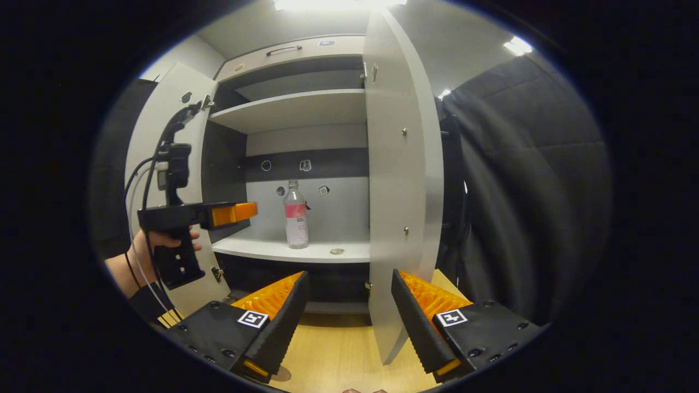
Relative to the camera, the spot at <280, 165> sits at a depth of 566 mm.
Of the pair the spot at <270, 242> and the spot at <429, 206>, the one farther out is the spot at <270, 242>.
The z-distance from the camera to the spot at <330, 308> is 429 mm.
